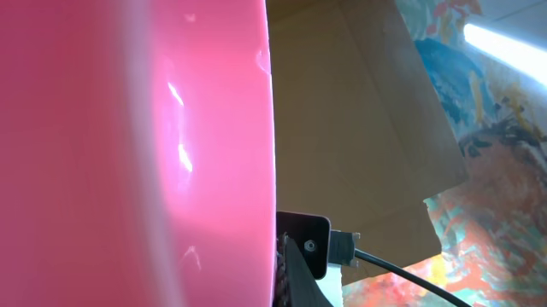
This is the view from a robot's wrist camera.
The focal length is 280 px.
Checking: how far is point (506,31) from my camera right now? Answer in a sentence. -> Along the camera's viewing axis, point (506,31) is 234.2 centimetres out.
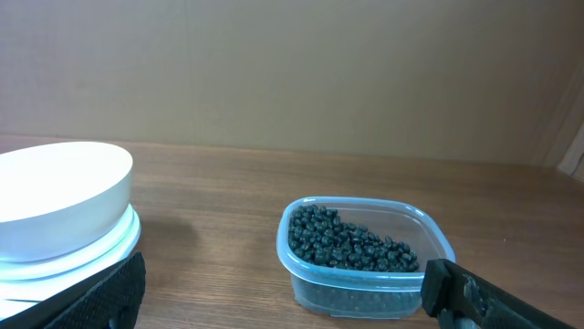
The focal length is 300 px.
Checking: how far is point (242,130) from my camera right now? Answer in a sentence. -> Along the camera's viewing axis, point (242,130) is 62.2 centimetres out.
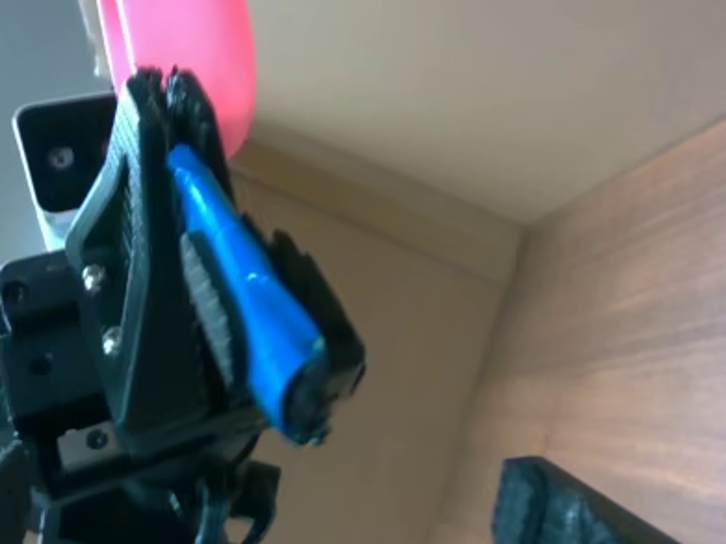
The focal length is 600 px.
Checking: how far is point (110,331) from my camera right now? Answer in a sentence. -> Along the camera's viewing axis, point (110,331) is 14.1 centimetres out.
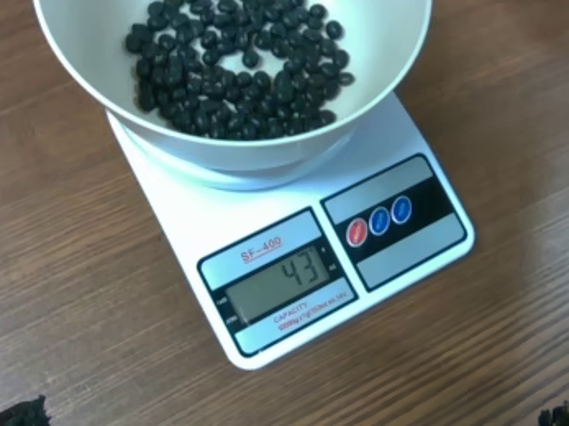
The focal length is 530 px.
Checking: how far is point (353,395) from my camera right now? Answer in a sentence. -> Along the camera's viewing axis, point (353,395) is 27.5 centimetres out.
